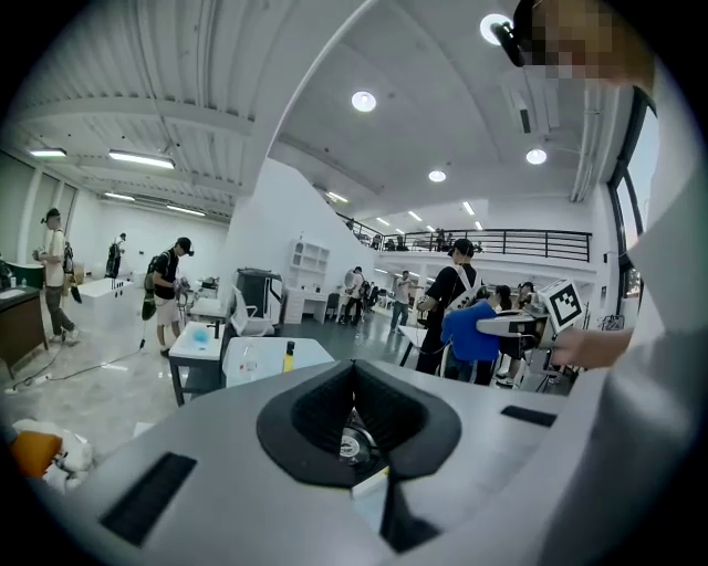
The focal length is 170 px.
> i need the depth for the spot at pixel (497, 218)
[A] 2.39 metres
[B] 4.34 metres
[B]
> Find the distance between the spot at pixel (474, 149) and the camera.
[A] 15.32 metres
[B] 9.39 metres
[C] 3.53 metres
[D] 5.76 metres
[C]
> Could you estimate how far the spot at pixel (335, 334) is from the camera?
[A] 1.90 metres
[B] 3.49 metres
[B]
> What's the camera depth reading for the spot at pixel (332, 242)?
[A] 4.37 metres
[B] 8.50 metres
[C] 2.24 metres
[A]
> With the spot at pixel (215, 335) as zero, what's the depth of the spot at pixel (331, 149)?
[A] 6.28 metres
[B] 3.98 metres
[B]
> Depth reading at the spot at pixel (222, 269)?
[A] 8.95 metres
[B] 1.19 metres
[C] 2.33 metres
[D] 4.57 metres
[C]
